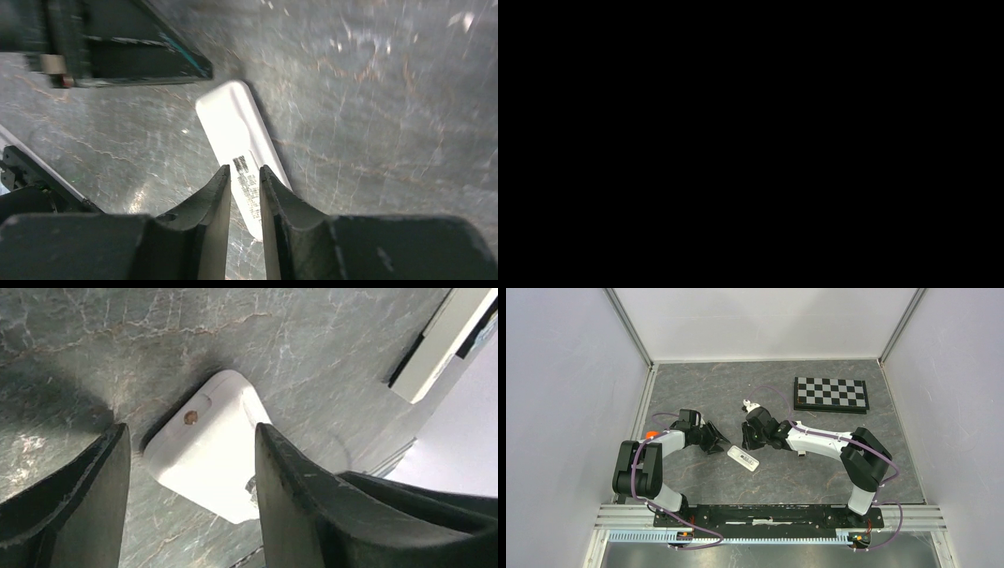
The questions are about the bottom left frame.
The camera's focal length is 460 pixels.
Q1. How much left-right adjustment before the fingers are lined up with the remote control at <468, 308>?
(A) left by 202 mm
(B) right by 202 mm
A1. (B) right by 202 mm

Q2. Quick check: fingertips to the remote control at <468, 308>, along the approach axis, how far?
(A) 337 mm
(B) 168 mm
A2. (B) 168 mm

